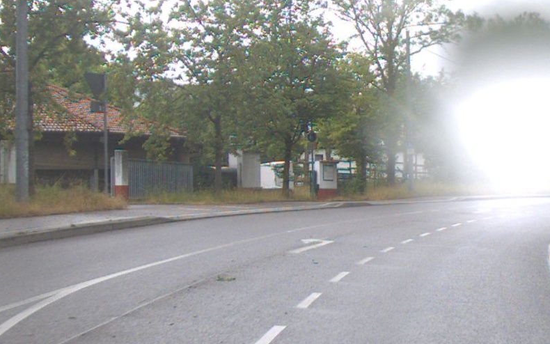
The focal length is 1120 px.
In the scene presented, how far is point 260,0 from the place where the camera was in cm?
4763

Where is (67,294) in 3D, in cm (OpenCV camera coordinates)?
(-234, 133, 1321)

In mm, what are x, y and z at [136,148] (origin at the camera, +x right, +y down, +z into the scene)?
(-5587, -908, 46600)

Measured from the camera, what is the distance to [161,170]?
1728 inches

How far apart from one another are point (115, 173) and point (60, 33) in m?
11.2

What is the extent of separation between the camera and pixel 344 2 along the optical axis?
6345 centimetres

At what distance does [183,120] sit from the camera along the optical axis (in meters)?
40.1

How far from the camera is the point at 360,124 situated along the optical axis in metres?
59.2

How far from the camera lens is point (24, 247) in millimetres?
19247

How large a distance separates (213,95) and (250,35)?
10.4 feet

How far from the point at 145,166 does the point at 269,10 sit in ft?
29.9

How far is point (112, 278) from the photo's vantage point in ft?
49.3

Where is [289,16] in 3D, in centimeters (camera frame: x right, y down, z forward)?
(66, -646, 4917)

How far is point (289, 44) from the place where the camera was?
153 ft

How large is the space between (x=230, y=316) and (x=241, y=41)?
2964cm

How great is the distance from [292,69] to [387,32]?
64.5ft

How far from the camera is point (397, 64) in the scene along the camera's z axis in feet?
219
